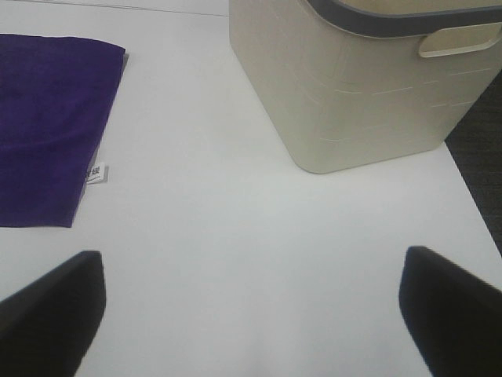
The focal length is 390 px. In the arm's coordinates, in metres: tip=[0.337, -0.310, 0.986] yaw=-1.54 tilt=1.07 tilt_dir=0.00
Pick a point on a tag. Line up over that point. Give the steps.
Tag: at (95, 173)
Where the gripper would land: below the picture
Gap right in the picture ≈ -0.152 m
Gap up in the picture ≈ 0.229 m
Picture right, in the arm's axes = (cos(yaw), sin(yaw)) = (cos(-1.54), sin(-1.54)) = (0.031, -1.000)
Picture up, in the arm's axes = (-sin(yaw), cos(yaw)) = (1.000, 0.031)
Move = gap right × picture right + gap up × picture up = -0.152 × (0.031, -1.000) + 0.229 × (1.000, 0.031) = (0.224, 0.159) m
Target = tip + move = (0.337, -0.310) + (0.224, 0.159) = (0.561, -0.151) m
Distance to move = √(0.224² + 0.159²) = 0.275 m
Already lined up (within 0.02 m)? 0.275 ≥ 0.02, so no
